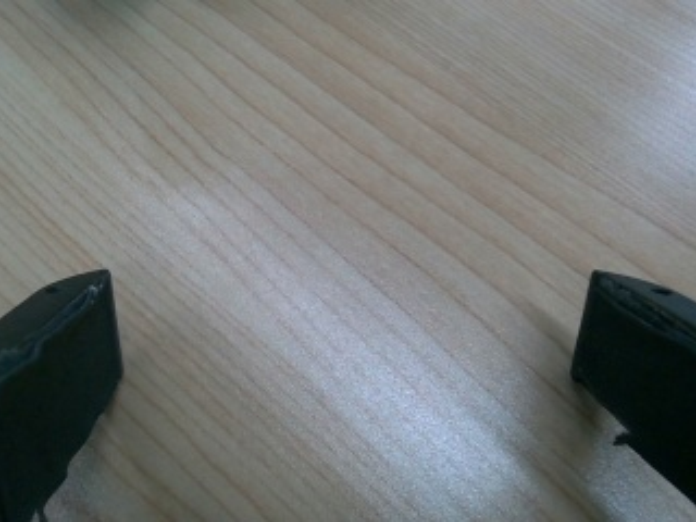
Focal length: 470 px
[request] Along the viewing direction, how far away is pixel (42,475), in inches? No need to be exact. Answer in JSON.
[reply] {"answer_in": 2}
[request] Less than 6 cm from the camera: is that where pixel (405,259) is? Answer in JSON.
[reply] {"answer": false}
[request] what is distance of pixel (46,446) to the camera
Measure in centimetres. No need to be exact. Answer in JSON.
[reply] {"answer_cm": 6}
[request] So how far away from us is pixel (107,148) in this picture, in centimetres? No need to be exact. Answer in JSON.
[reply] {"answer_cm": 12}
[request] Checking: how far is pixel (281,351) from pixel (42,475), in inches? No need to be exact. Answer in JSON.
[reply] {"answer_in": 2}
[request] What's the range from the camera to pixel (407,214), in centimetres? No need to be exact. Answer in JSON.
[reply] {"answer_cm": 12}
